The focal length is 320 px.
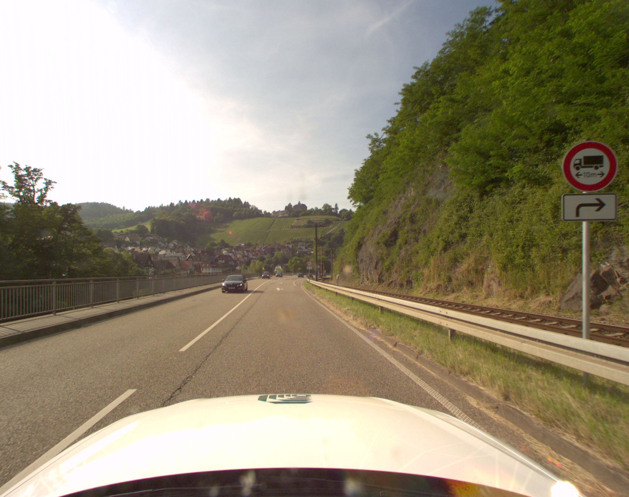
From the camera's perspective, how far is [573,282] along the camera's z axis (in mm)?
13715

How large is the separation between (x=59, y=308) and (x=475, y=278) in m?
20.9

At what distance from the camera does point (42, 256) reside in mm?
43148

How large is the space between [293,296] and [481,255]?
11.3 m

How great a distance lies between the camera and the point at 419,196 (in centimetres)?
3086

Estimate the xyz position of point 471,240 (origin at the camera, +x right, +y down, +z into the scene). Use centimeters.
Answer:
(927, -39, 2070)

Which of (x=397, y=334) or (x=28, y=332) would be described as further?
(x=28, y=332)

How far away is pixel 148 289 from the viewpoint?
60.4 feet

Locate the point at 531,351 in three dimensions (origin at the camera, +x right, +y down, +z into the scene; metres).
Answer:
(2.43, 1.17, 3.90)

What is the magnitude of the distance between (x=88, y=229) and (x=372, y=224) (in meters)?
51.2

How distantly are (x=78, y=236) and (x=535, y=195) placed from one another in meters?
69.3

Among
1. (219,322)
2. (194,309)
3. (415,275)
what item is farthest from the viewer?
(415,275)

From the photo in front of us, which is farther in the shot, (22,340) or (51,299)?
(51,299)

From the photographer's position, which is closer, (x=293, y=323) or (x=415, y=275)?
(x=293, y=323)

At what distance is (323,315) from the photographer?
38.3ft

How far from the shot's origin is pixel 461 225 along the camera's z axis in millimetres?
22584

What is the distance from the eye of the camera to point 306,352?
20.4ft

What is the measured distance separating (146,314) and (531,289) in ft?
54.9

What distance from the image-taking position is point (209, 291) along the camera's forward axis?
27.0 metres

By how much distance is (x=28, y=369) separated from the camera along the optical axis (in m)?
4.81

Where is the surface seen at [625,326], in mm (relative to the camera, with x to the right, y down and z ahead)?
(8237, 2112, 9527)

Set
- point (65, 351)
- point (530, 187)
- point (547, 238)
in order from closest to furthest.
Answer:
point (65, 351) < point (547, 238) < point (530, 187)

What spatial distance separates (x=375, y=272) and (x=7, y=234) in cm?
4497
